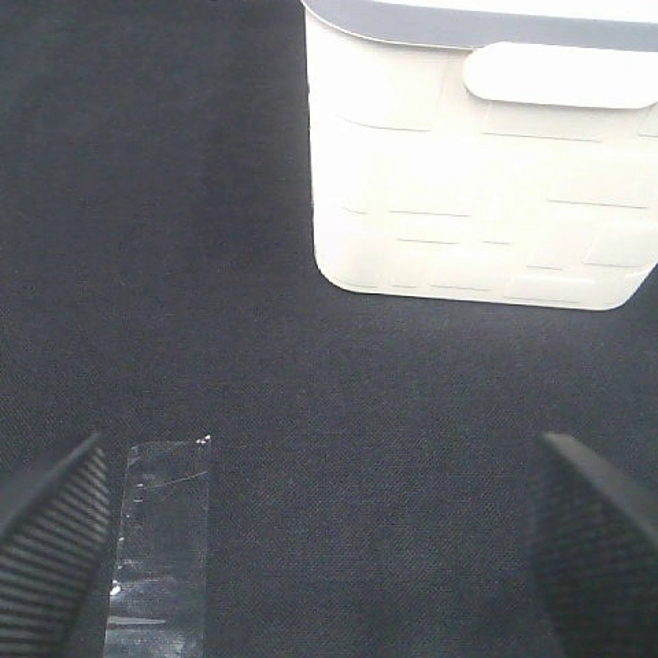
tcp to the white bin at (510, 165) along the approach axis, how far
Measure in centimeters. 24.8
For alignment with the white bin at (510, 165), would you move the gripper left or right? right
